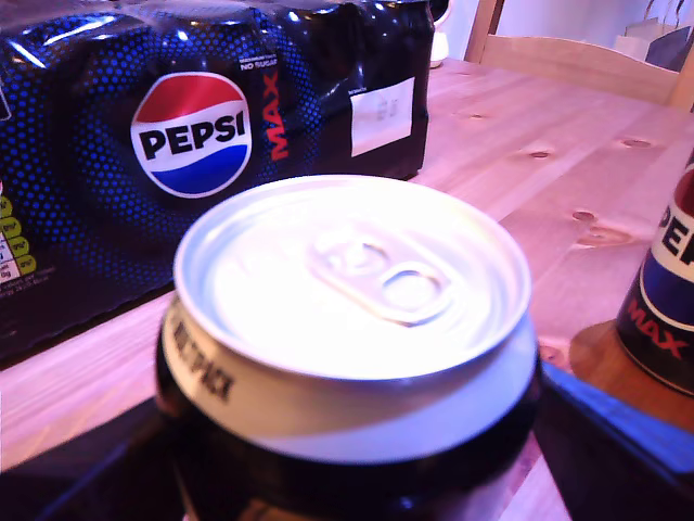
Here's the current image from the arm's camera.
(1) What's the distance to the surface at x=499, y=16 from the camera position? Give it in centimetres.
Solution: I'd say 74.2 centimetres.
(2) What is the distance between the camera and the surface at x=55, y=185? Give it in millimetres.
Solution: It's roughly 187 millimetres from the lens.
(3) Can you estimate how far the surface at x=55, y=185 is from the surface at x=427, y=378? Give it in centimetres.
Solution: ~17.4 centimetres
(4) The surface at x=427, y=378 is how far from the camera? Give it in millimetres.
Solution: Its depth is about 75 millimetres.
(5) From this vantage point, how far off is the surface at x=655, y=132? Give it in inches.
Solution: Around 18.9 inches.
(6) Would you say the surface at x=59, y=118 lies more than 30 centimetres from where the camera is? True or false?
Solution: False
